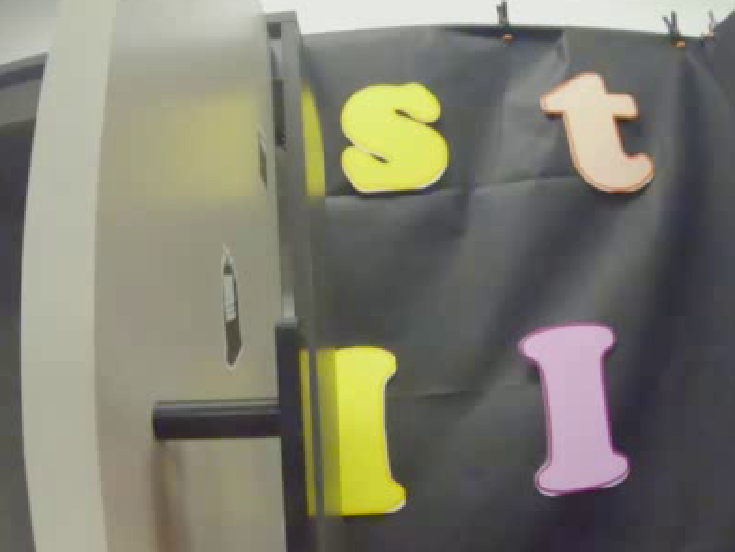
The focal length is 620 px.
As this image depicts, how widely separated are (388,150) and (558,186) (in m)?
0.30

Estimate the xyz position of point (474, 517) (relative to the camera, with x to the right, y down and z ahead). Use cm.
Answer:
(17.1, 40.8, 83.4)

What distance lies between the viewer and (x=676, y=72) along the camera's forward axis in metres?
1.03

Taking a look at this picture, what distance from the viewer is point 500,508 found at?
83.6 centimetres

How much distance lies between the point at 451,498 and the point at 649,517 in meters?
0.33

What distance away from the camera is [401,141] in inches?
41.27

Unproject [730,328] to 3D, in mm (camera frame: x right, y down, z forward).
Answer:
(617, 79, 884)

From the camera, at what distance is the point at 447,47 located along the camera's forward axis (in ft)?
3.71

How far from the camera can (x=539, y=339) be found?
0.91m

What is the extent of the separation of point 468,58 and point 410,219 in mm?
431

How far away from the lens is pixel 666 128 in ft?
3.29

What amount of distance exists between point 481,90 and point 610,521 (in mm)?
887

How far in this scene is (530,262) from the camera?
962mm

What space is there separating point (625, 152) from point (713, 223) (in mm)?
213

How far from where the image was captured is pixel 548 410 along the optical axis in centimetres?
87.2

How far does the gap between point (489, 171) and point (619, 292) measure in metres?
0.33

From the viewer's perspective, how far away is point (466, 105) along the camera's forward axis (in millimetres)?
1087

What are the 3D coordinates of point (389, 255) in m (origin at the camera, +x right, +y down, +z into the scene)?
(0.037, -0.038, 0.970)
